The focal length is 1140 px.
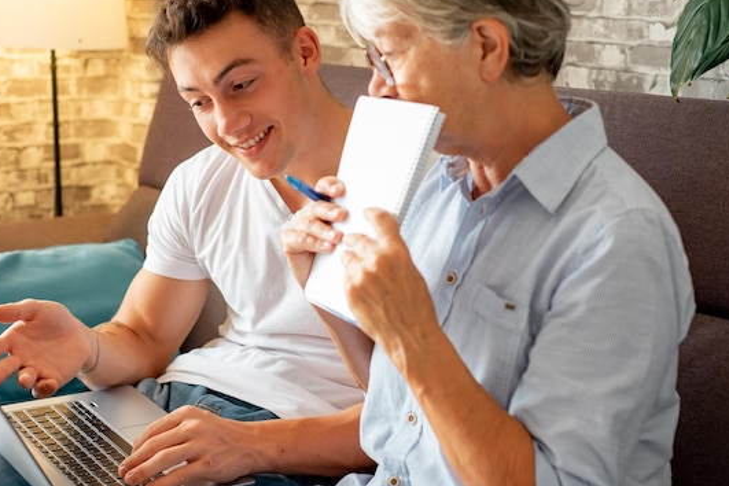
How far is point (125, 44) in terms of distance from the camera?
330 centimetres

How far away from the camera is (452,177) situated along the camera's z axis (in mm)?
1399

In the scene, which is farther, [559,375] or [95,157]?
[95,157]

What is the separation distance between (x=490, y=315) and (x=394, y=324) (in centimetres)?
13

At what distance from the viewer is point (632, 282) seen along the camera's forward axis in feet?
3.65

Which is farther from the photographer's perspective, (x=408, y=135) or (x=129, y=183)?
(x=129, y=183)

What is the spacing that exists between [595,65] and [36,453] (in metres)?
1.35

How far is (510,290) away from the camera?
1209mm

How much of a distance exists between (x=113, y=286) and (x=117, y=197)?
1.52m

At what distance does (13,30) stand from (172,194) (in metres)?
1.35

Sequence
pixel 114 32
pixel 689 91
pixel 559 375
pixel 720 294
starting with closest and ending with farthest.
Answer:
1. pixel 559 375
2. pixel 720 294
3. pixel 689 91
4. pixel 114 32

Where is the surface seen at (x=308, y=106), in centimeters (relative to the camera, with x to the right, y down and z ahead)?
(-9, -22, 182)

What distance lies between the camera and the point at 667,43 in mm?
2183

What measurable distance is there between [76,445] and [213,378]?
0.90 feet

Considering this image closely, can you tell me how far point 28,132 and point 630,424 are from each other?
288cm

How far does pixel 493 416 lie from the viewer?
113 centimetres

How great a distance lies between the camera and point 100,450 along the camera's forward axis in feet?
5.42

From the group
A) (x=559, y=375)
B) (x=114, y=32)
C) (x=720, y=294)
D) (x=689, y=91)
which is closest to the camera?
(x=559, y=375)

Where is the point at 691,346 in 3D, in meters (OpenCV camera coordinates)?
(0.48, 0.15, 1.68)

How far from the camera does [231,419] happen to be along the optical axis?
171 cm

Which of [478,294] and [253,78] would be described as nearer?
[478,294]

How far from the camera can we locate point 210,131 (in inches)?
69.7

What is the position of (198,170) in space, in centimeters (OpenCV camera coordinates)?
(-29, -13, 199)
